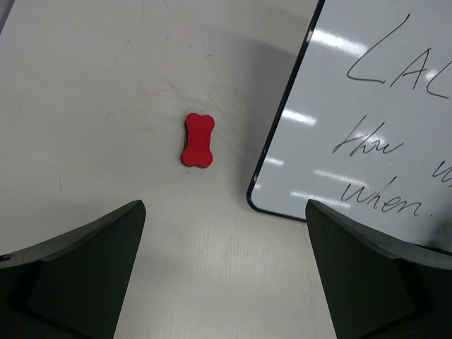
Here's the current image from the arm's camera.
<question>How far must you still advance to be level with the red bone-shaped eraser (cm)?</question>
<answer>18 centimetres</answer>
<question>Does the red bone-shaped eraser appear on the right-hand side relative to the gripper?</question>
<answer>no</answer>
